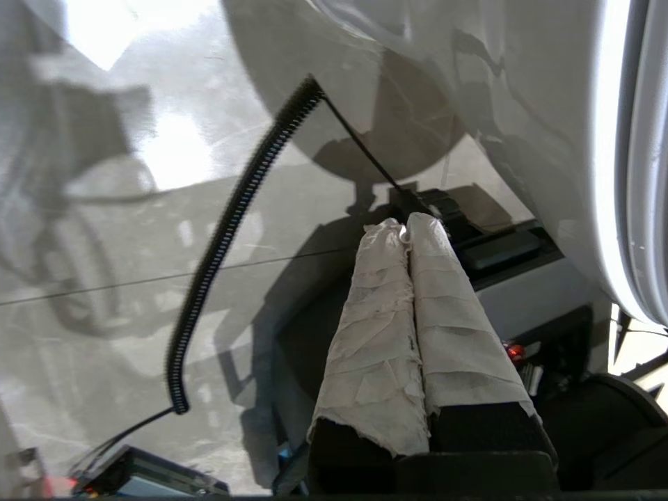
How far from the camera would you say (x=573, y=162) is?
7.15 inches

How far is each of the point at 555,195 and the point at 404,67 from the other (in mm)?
407

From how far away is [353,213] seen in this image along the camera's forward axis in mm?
638

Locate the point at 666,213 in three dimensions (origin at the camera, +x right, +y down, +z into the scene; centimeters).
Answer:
(13.0, -1.5, 16.8)

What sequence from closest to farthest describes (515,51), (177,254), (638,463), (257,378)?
1. (515,51)
2. (638,463)
3. (177,254)
4. (257,378)

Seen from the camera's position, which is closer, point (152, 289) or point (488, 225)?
point (152, 289)

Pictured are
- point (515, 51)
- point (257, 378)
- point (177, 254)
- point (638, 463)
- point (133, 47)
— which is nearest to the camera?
point (515, 51)

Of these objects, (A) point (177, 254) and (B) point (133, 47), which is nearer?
(B) point (133, 47)

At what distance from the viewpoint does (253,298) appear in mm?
638

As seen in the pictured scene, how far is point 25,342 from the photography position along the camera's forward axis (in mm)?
543

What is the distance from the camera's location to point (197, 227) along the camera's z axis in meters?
0.559

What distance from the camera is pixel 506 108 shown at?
0.203 m

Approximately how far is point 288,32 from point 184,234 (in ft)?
0.859

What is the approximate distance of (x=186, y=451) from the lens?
0.723 metres

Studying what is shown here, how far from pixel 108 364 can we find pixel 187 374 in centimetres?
10.5

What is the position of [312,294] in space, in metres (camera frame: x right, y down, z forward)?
(-0.031, 0.066, 0.678)

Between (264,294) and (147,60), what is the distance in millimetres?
322

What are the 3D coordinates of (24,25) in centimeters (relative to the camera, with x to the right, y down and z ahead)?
(-27.7, -20.2, 42.3)

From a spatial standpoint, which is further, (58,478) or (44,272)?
(58,478)

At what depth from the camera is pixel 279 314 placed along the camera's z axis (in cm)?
66.9

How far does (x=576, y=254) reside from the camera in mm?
231

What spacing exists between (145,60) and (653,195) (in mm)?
461

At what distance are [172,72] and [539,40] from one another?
1.333ft
